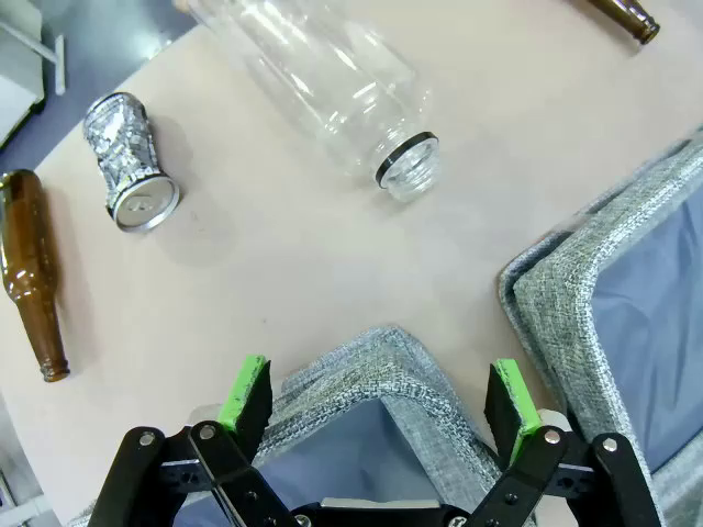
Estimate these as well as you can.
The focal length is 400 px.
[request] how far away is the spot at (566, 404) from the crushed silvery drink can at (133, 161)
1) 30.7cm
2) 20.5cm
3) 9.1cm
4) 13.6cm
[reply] 1
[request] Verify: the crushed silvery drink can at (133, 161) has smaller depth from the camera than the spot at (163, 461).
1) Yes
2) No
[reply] 2
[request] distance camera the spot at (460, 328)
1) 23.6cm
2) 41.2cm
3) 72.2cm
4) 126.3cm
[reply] 1
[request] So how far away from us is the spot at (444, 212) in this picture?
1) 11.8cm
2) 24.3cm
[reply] 2
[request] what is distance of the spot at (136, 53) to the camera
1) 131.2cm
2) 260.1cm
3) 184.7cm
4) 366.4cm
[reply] 1
